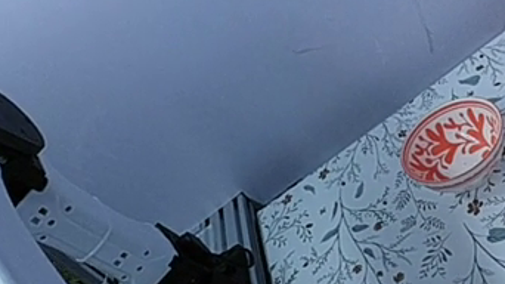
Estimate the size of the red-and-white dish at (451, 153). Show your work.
Actual size ≈ 11.0 cm
Edges: (420, 183), (495, 107)
Size in pixels = √((495 - 420)² + (183 - 107)²) = 107 px
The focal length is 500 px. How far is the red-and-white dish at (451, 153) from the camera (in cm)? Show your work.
Distance from the camera = focal length × actual size / size in pixels = 500 × 11.0 / 107 = 51.4 cm
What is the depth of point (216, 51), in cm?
67.7
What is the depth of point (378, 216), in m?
0.568
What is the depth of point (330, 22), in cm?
69.6
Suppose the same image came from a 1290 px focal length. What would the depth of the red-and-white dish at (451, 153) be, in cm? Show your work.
Distance from the camera = focal length × actual size / size in pixels = 1290 × 11.0 / 107 = 132.6 cm
